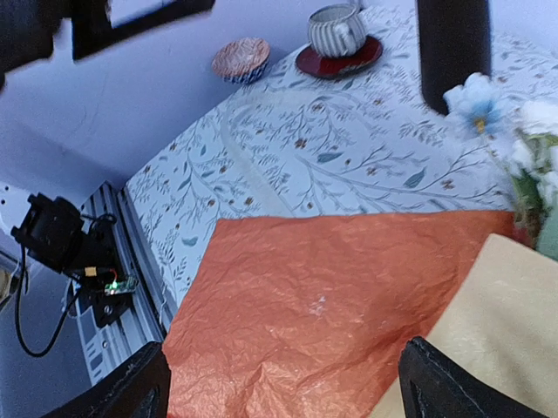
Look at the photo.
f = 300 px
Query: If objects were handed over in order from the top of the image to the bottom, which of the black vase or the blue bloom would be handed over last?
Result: the blue bloom
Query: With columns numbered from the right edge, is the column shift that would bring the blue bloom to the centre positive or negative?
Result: positive
